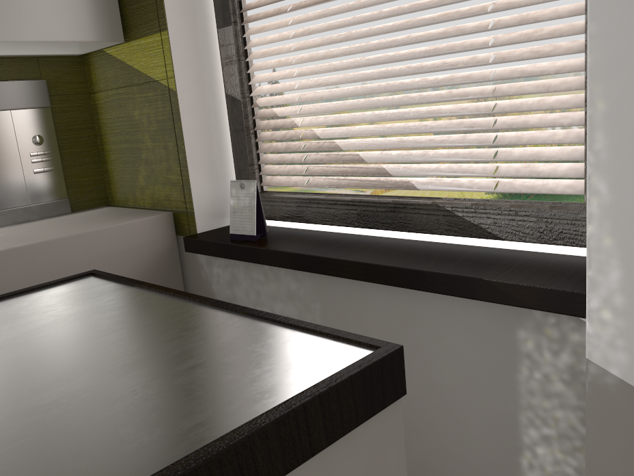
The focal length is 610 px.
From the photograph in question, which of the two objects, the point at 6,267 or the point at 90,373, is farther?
the point at 6,267

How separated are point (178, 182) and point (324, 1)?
2.37 feet

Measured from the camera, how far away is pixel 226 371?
591 mm

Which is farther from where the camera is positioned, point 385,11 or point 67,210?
point 67,210

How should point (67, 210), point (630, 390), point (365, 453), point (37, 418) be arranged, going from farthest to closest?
point (67, 210), point (630, 390), point (365, 453), point (37, 418)

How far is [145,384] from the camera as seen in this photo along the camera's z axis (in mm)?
579

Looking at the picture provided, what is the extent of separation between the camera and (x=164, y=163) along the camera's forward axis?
197 centimetres

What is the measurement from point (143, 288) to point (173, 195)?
109 centimetres

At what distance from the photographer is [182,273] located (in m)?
2.05

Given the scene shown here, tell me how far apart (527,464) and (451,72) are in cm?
966

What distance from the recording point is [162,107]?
1.91 m

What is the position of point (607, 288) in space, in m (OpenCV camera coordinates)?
(0.46, 0.08, 0.96)

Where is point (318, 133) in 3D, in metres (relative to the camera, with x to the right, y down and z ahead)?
(0.00, -0.30, 1.74)

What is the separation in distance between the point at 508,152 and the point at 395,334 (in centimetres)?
49

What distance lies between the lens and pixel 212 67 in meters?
1.92

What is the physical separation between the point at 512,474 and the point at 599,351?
0.45m

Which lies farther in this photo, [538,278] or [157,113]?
[157,113]

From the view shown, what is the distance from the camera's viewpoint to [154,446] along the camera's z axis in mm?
467

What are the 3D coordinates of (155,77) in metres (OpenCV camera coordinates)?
(-0.50, -0.50, 1.89)

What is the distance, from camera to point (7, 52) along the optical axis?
6.24 feet

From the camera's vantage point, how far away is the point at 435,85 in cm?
143

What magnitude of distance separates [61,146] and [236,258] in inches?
35.0

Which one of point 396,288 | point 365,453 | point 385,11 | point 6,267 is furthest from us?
point 6,267
